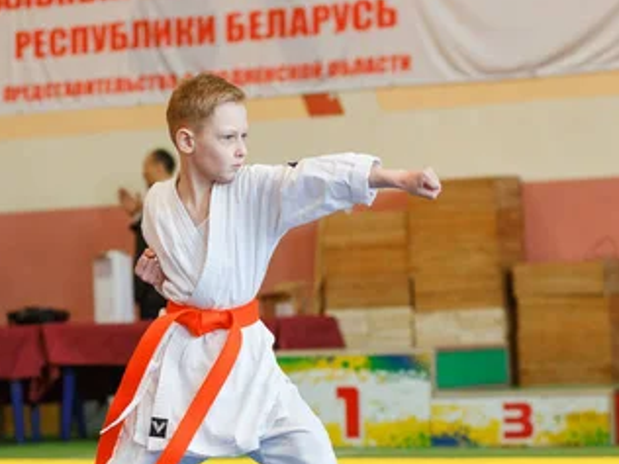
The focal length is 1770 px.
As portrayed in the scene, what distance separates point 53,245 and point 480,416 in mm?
4423

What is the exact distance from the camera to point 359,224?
1166 centimetres

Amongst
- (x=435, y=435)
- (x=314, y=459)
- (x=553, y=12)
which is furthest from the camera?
(x=553, y=12)

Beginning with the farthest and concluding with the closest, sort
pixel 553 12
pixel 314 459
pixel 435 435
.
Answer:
pixel 553 12, pixel 435 435, pixel 314 459

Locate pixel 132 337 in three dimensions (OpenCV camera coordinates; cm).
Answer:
(-108, 65, 1075)

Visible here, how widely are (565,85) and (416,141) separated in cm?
107

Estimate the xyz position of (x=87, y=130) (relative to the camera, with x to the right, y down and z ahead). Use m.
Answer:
(-1.64, -0.75, 13.04)

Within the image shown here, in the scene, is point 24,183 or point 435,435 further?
point 24,183

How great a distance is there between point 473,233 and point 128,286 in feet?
7.38

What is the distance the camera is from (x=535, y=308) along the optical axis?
11.1 meters

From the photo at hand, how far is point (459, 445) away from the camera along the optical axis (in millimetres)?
9970

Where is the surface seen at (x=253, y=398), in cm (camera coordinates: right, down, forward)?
(-13, 40, 421)

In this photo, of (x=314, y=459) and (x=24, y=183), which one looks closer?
(x=314, y=459)

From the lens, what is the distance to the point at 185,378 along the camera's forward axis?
168 inches

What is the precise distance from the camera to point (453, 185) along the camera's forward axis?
37.7 feet

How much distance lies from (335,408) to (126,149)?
3.53 meters

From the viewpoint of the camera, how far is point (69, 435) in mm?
11354

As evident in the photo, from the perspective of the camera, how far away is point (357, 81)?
12286 millimetres

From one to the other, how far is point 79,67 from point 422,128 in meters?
2.66

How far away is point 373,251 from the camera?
11.6 meters

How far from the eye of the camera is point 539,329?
11118 mm

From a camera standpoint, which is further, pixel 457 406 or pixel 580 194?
pixel 580 194

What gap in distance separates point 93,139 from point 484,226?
10.6 ft
